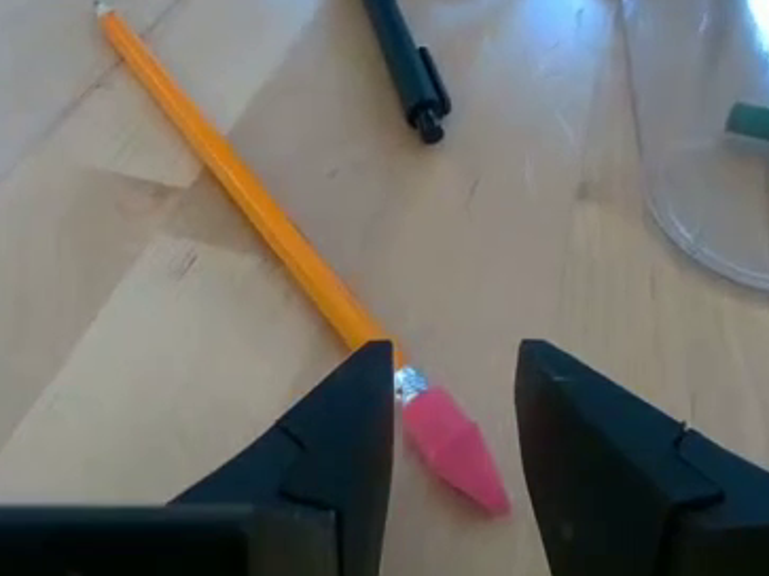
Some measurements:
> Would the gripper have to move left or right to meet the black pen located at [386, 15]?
It's left for the black pen located at [386, 15].
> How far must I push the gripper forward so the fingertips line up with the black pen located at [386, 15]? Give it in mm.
Around 130 mm to go.
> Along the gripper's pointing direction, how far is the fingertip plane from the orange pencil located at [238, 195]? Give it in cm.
Roughly 6.7 cm.
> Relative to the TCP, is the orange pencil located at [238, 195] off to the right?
no
